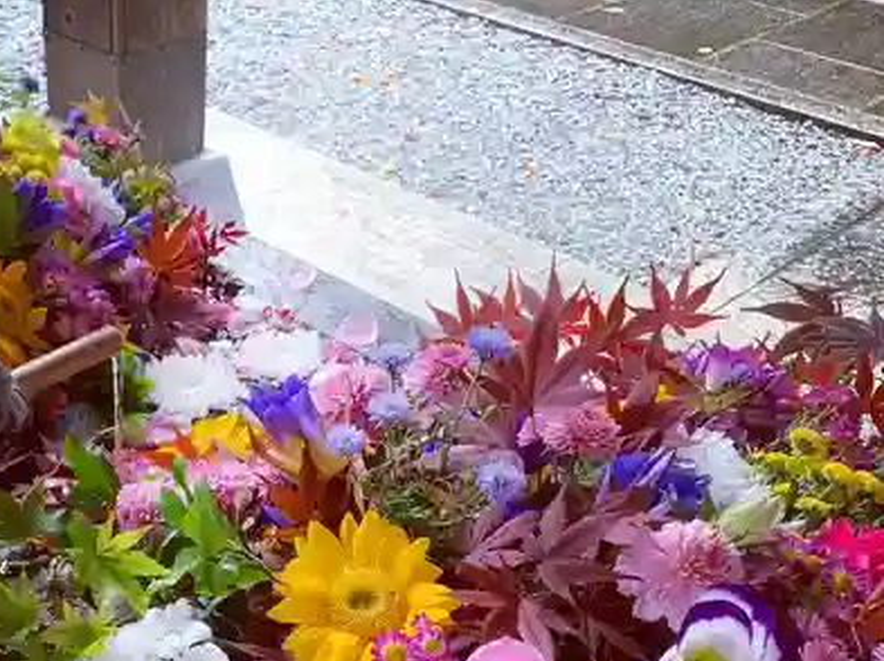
Question: distance from camera to the yellow gerbera daisy @ (356, 592)?
Answer: 116.6 centimeters

Question: Can you measure the yellow gerbera daisy @ (356, 592) to the spot at pixel (374, 581)?
Answer: 1.1 centimeters

Question: Estimate depth: the spot at pixel (374, 581).
Answer: 116.7 centimeters

Question: How far back from the lens is the spot at pixel (597, 621)?
Answer: 113.7 centimeters

Question: depth of the spot at pixel (702, 473)
Answer: 120.7 centimeters

Question: What's the distance from my viewpoint to the spot at pixel (603, 536)?
Answer: 113.3 centimeters

